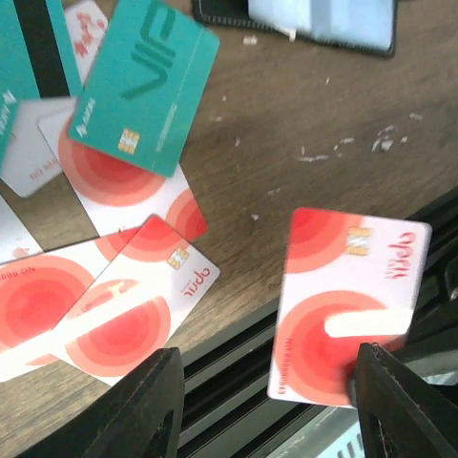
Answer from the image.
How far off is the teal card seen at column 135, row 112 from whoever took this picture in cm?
19.1 centimeters
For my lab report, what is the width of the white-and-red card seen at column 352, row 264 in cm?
5.4 centimeters
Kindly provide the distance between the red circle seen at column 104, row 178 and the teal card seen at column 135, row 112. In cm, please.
3.8 centimeters
